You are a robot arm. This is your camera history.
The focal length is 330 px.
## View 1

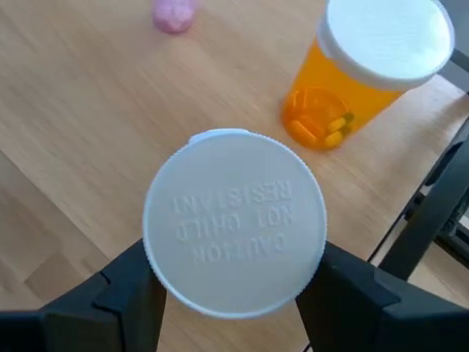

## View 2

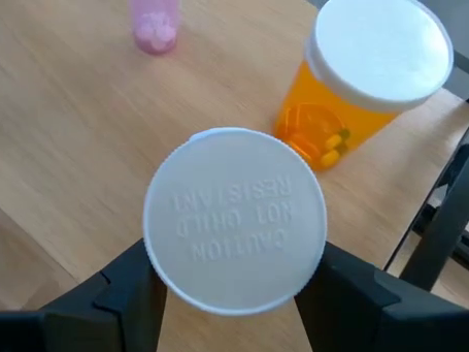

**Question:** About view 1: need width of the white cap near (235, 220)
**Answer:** 44 millimetres

